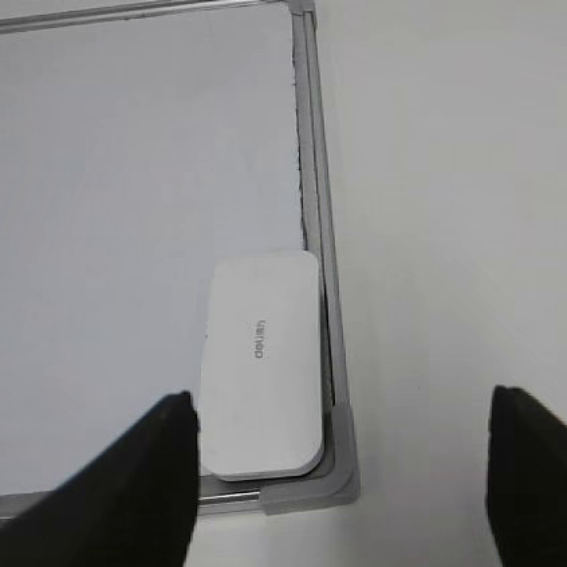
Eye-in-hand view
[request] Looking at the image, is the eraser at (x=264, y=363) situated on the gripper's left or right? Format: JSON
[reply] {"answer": "left"}
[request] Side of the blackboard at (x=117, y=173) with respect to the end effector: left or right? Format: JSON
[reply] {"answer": "left"}
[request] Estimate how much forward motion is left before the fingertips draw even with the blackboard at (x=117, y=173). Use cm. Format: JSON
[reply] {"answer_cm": 36.3}
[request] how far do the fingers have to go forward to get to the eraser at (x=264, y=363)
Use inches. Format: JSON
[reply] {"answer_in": 7.3}
